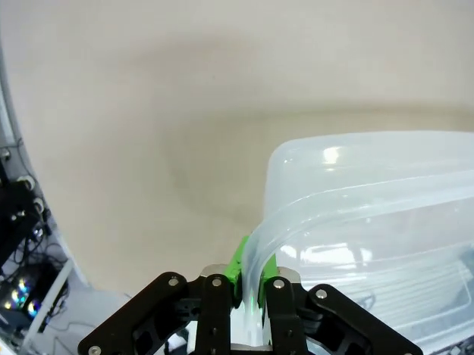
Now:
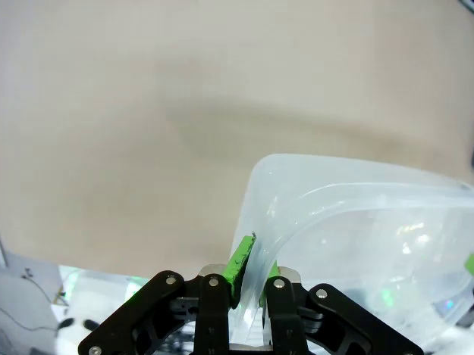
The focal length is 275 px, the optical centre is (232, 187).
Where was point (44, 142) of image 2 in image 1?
[126, 105]
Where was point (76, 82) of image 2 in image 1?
[156, 14]
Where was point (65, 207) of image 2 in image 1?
[175, 187]
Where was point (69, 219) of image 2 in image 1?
[182, 201]
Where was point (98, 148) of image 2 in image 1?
[210, 95]
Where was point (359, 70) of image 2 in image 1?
out of view
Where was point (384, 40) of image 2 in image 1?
out of view
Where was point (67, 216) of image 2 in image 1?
[180, 198]
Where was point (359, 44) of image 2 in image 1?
out of view
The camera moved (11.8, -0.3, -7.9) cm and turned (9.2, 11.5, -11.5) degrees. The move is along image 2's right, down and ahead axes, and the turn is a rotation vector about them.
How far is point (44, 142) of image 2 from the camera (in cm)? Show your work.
Match in image 1: (126, 105)
Lens distortion: too large to triangulate
Estimated depth ≈ 30.0 cm
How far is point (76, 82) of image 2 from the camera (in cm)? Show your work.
Match in image 1: (156, 14)
Lens distortion: too large to triangulate
Estimated depth ≈ 29.3 cm
